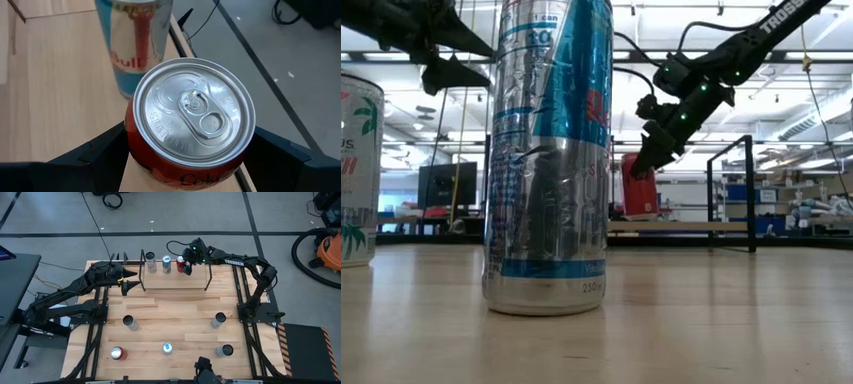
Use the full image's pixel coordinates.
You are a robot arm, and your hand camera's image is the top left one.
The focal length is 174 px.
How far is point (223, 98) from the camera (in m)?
0.079
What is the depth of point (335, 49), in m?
1.653
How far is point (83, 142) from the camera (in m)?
0.188
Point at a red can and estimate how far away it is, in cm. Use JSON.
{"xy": [192, 122], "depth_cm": 7.0}
